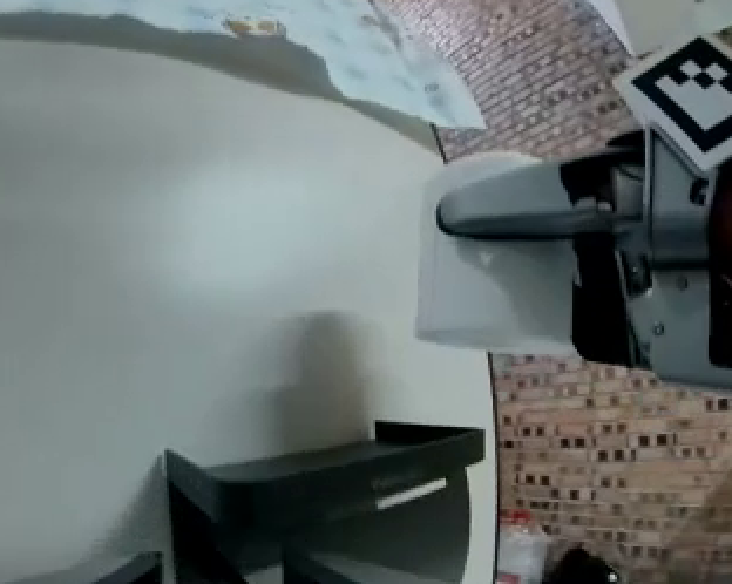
Estimate the true distance between the spot at (212, 280) and the spot at (130, 118).
14.8 cm
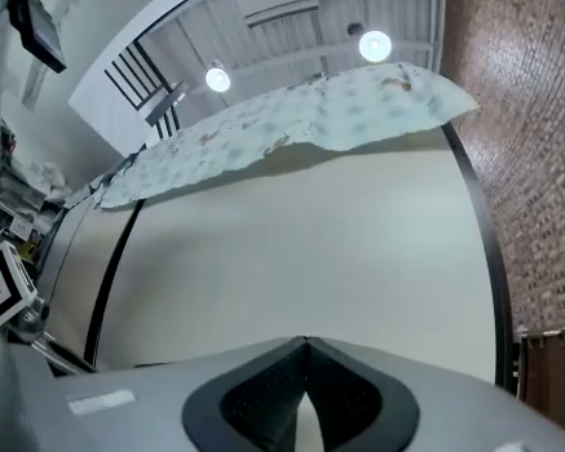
Estimate the true distance between the spot at (171, 137) and the spot at (248, 160).
66.8 cm
